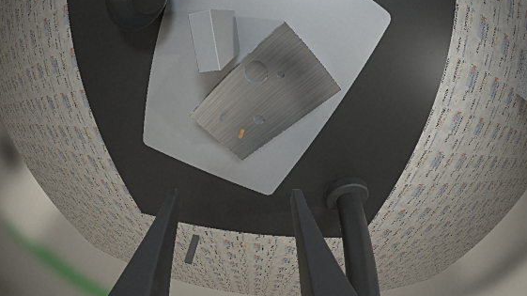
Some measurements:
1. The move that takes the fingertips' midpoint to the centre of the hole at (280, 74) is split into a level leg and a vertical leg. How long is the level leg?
39 mm
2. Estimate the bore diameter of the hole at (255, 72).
27 mm
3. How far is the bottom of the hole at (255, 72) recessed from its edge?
6 mm
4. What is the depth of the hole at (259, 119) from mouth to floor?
7 mm
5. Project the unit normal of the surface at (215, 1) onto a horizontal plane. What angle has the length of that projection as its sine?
0°
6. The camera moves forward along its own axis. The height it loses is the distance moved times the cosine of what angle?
37°
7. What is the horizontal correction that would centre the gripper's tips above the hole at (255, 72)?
33 mm
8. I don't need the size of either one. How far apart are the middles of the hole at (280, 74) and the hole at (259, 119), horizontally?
64 mm
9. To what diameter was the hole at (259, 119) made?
14 mm
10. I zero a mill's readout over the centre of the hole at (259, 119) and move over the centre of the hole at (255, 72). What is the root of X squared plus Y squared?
62 mm
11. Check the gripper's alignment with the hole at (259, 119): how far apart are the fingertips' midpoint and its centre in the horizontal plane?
29 mm
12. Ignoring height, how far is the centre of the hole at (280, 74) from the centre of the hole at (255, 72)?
28 mm
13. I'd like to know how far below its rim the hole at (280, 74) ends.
7 mm
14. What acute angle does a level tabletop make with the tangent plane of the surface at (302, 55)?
0°
